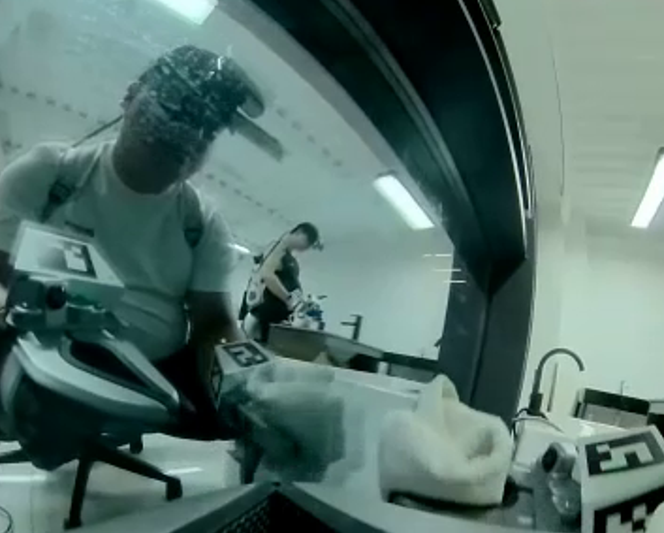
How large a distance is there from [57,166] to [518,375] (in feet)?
2.900

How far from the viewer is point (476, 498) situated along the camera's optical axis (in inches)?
5.90

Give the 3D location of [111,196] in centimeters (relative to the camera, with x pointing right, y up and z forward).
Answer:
(-32.4, 12.7, 37.0)

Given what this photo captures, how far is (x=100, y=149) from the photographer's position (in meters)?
0.364

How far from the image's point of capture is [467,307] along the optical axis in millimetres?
593

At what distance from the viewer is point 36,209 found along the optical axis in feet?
0.975

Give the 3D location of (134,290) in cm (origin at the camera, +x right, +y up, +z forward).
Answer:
(-31.3, -2.4, 39.3)

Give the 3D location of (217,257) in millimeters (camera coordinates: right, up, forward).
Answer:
(-204, 23, 497)

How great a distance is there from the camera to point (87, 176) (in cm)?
34.6

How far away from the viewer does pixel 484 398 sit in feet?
1.754

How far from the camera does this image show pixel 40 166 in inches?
11.80

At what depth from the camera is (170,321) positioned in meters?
0.437

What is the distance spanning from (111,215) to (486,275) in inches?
27.59

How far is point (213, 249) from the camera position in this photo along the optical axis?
0.494m
